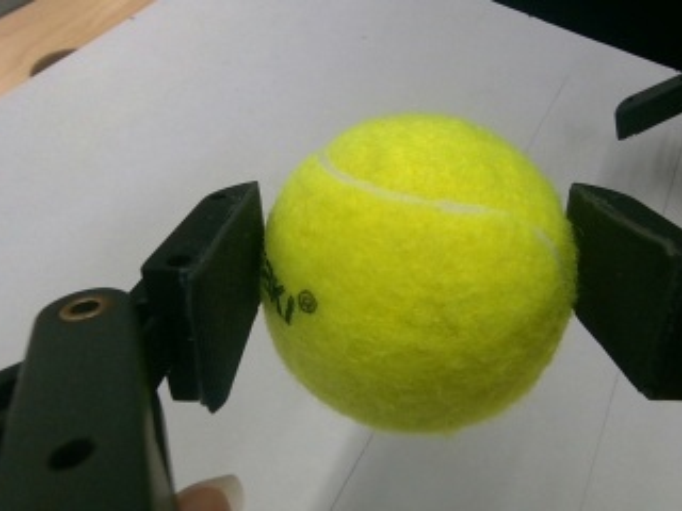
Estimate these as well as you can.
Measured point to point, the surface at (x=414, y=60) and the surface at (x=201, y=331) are 32.1 cm apart.
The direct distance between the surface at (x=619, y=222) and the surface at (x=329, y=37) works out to 32.1 cm.
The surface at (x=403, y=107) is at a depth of 31.6 cm.
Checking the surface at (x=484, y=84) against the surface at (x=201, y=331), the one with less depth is the surface at (x=201, y=331).
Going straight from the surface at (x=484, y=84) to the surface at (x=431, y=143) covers 29.7 cm.
